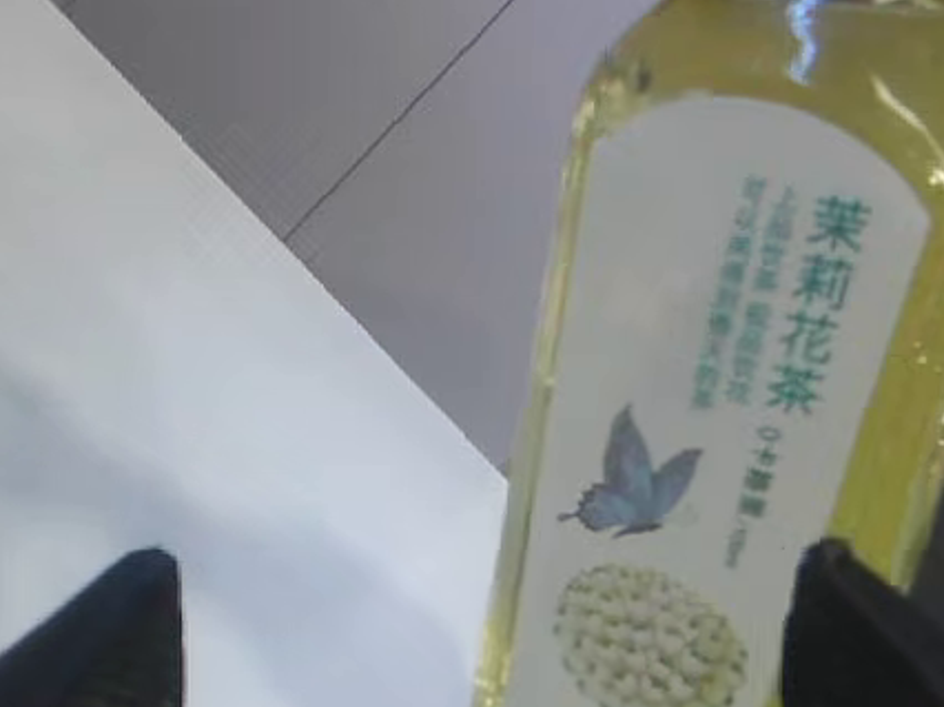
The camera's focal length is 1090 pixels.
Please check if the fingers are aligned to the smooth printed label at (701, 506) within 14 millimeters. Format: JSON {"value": false}
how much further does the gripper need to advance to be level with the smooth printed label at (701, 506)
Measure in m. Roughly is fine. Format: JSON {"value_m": 0.02}
